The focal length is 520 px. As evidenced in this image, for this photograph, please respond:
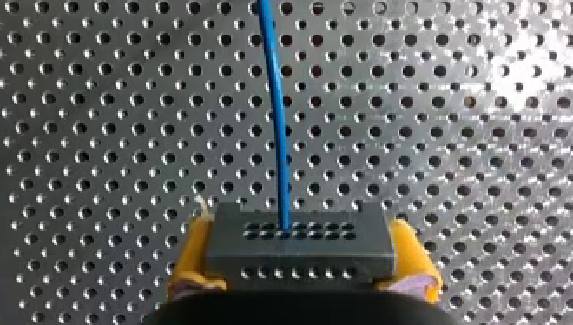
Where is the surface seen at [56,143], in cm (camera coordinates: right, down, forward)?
(-15.7, -1.3, 36.1)

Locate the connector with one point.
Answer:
[301,242]

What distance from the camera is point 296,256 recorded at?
10.9 cm

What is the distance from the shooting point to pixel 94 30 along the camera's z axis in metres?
0.345

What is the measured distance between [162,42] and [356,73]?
0.428 feet

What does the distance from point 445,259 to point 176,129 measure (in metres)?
0.207

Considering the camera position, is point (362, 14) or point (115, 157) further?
point (115, 157)

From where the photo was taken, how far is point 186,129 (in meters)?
0.354

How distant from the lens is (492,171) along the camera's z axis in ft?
1.145

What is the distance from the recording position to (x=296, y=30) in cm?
33.9

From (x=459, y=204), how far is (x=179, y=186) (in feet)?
0.628

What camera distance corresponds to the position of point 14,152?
0.363 meters

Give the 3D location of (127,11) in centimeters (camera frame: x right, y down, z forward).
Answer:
(-10.3, -9.8, 34.2)

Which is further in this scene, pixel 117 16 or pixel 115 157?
pixel 115 157

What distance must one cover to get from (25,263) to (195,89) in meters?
0.177

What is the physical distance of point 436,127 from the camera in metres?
0.350

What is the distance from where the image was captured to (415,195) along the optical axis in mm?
355
